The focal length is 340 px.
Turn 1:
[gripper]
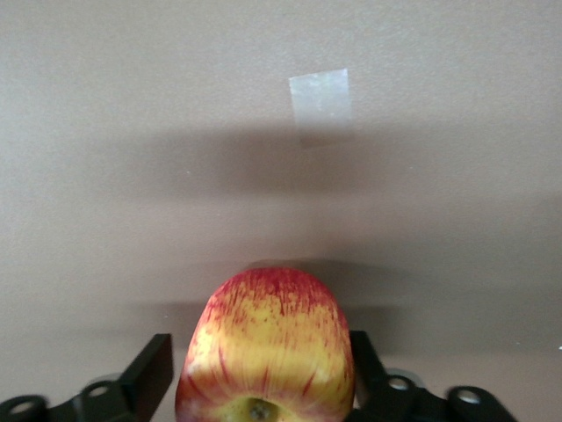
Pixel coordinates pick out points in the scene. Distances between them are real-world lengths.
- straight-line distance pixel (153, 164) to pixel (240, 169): 4 centimeters
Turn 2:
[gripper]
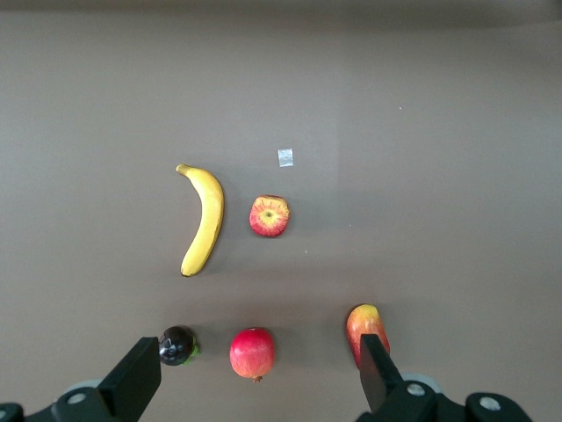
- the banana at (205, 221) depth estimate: 57 centimeters
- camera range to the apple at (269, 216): 54 centimeters
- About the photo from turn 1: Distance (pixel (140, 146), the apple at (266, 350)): 10 centimeters
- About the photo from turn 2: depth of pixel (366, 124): 59 centimeters
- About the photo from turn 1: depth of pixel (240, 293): 13 centimeters
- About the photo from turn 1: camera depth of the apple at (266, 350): 11 centimeters
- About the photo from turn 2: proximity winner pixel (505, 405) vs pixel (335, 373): pixel (505, 405)
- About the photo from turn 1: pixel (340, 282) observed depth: 16 centimeters
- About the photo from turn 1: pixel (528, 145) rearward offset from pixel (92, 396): 4 centimeters
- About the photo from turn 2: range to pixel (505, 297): 61 centimeters
